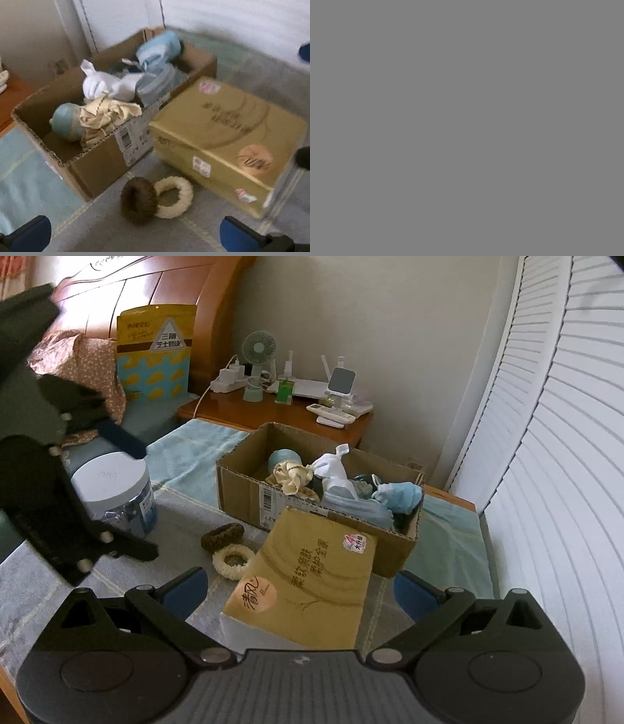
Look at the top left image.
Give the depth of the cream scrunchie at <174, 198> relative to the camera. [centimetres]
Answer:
25.3 centimetres.
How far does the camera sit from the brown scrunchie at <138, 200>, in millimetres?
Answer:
239 millimetres.
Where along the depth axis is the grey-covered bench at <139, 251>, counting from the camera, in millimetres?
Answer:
220 millimetres.
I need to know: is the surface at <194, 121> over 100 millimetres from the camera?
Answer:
Yep.
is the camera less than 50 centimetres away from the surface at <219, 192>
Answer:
Yep.
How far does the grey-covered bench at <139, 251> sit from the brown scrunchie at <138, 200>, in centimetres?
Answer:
4.8 centimetres.
